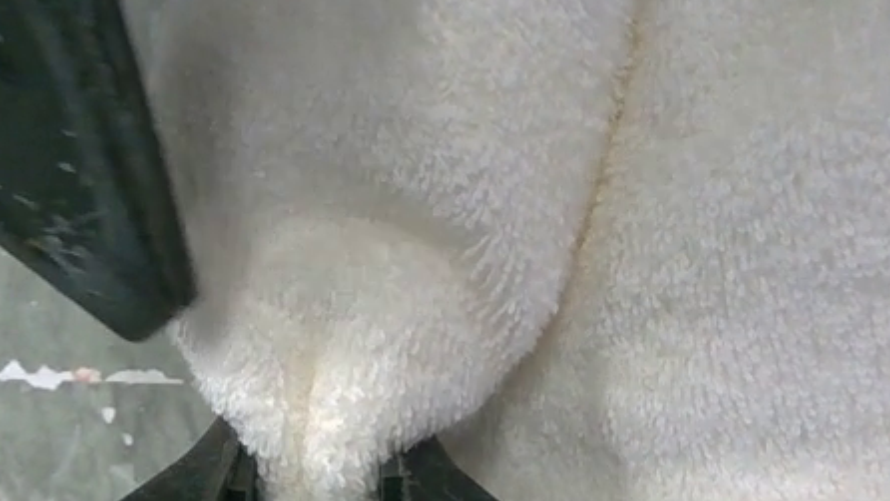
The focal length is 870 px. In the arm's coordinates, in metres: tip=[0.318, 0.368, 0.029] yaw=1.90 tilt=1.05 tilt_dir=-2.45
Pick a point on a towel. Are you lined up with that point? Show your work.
Towel: pixel (386, 134)
Where the gripper would land if it went straight down: (396, 414)
Gap right in the picture ≈ 0.028 m
Gap up in the picture ≈ 0.038 m
Picture right, in the arm's axes = (cos(yaw), sin(yaw)) = (cos(1.90), sin(1.90)) = (-0.323, 0.946)
Picture up, in the arm's axes = (-sin(yaw), cos(yaw)) = (-0.946, -0.323)
Move = gap right × picture right + gap up × picture up = 0.028 × (-0.323, 0.946) + 0.038 × (-0.946, -0.323) = (-0.045, 0.014) m
Goal = tip + move = (0.318, 0.368) + (-0.045, 0.014) = (0.273, 0.382) m
Distance to move = √((-0.045)² + 0.014²) = 0.047 m
Lined up (within 0.02 m)? 0.047 ≥ 0.02, so no
